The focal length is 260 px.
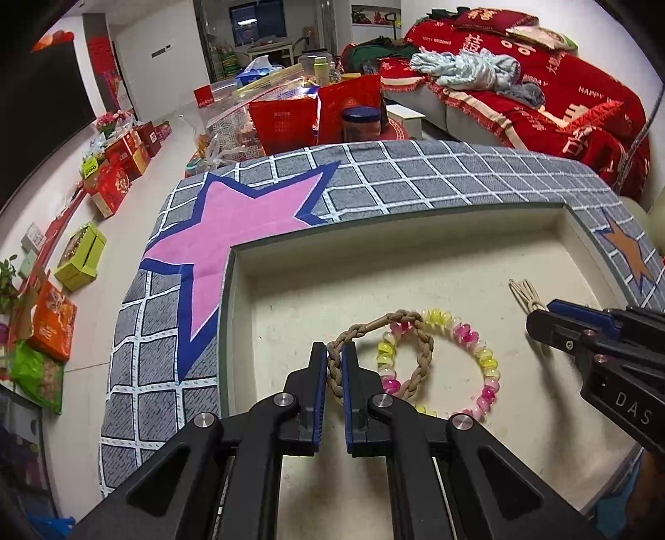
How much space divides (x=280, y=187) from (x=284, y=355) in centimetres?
17.2

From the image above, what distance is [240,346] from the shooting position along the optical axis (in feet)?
0.423

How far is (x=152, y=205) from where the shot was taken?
128.0 cm

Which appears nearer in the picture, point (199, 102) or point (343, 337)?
point (343, 337)

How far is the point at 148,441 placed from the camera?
10.7cm

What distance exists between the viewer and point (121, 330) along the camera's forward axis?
15.3cm

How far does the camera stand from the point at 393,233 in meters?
0.158

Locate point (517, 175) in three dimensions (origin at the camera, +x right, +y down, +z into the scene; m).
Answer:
(0.237, -0.142, 0.249)

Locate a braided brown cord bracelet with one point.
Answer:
(422, 357)

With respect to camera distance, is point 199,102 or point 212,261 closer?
point 212,261

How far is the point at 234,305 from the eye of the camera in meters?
0.133

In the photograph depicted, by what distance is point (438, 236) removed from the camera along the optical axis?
164 mm

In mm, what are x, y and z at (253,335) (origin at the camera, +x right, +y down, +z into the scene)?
(-49, 30, 147)

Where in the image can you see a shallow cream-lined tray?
[374, 265]

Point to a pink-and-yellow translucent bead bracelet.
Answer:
(485, 356)

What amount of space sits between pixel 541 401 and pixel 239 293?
0.195 m

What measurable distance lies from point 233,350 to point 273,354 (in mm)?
27

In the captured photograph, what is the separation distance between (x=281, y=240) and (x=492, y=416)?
0.517ft

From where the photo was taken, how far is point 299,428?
71 millimetres

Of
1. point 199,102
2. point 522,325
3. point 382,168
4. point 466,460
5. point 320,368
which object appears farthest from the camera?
point 199,102
